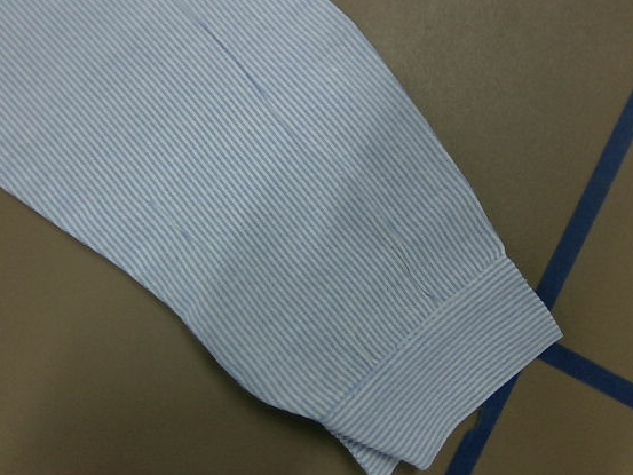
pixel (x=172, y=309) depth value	8.8 inches
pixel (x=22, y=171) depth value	8.7 inches
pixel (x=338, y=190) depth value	8.9 inches
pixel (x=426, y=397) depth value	8.8 inches
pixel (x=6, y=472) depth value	8.6 inches
